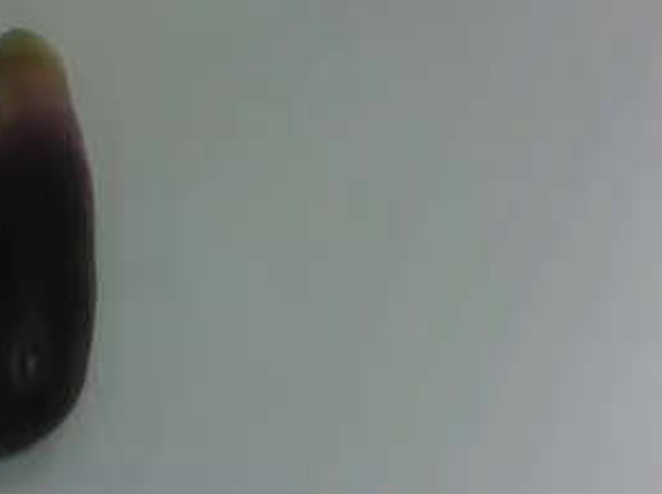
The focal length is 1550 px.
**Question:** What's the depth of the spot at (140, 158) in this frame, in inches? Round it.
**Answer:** 19 inches

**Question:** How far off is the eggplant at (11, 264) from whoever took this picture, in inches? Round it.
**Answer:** 16 inches

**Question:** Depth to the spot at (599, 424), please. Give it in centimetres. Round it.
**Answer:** 45 centimetres

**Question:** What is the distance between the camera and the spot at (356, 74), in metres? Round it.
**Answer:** 0.52 metres

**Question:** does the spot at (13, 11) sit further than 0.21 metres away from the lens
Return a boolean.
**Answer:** true

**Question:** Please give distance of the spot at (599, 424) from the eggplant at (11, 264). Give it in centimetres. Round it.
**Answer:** 17 centimetres

